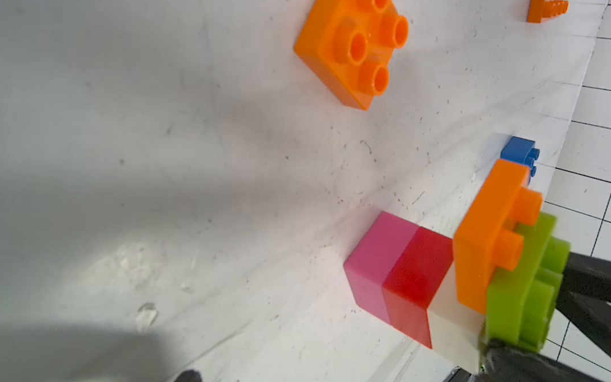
At what distance from the camera does pixel (x=92, y=92) appear?
a) 128 mm b) 403 mm c) 72 mm d) 227 mm
c
Quick one: depth of pixel (x=294, y=64)?
a) 106 mm b) 347 mm c) 628 mm d) 192 mm
a
Could you work out the distance between pixel (x=92, y=92) and pixel (x=294, y=64)?
a) 107 mm b) 51 mm
b
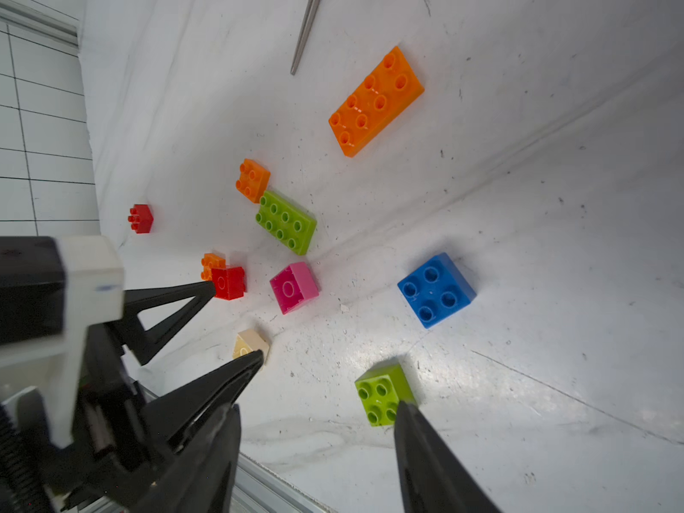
At what distance from the camera does pixel (x=127, y=30) appear?
a) 421 mm b) 665 mm
a
Quick one: depth of pixel (x=177, y=322)?
a) 123 mm b) 230 mm
b
Could you work out the distance between pixel (x=190, y=294) and pixel (x=582, y=318)?
a) 254 mm b) 1402 mm c) 449 mm d) 793 mm
a
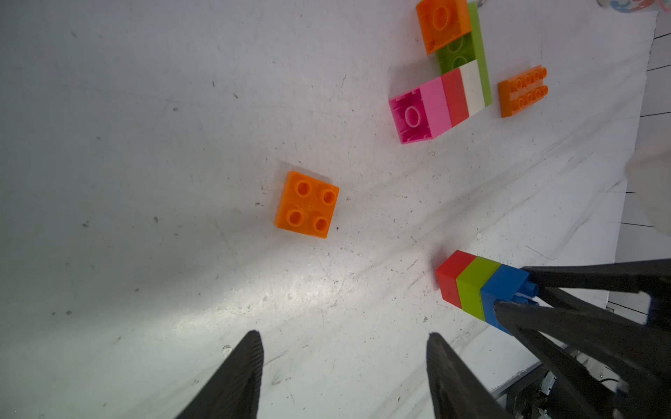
At what distance from the camera does pixel (x=492, y=381) appear?
a) 287 mm b) 163 mm
a
Quick one: depth of pixel (x=606, y=278)?
a) 134 mm b) 265 mm
a
Could you work out the distance between pixel (x=312, y=350) and pixel (x=606, y=278)?
a) 92 mm b) 182 mm c) 714 mm d) 360 mm
b
